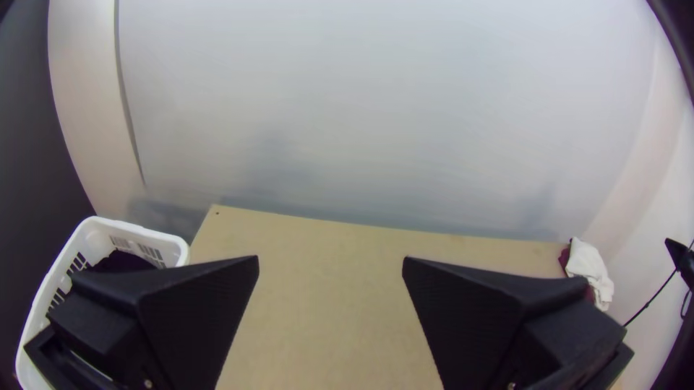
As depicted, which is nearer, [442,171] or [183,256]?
[183,256]

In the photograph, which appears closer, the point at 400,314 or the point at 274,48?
the point at 400,314

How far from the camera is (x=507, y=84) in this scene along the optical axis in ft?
1.413

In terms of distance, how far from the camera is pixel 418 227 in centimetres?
71.8

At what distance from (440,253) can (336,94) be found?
42.0cm

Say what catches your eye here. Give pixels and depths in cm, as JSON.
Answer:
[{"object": "white basket", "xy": [173, 248], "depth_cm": 44.4}]

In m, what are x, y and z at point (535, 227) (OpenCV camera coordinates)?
(0.775, 0.105, 0.698)

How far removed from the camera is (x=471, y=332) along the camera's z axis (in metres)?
0.057

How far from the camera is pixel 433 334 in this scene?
0.256 feet

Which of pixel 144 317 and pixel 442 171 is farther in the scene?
pixel 442 171

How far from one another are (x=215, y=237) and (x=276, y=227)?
0.438ft

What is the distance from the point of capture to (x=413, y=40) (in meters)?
0.411

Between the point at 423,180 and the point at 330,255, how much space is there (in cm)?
32.2

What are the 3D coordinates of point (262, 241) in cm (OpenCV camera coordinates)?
(-13.5, 8.5, 49.1)

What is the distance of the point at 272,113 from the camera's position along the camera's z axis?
0.533 metres

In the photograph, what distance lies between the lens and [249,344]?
32.5 centimetres

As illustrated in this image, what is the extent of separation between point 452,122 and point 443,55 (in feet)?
0.527

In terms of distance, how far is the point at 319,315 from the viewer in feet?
1.256
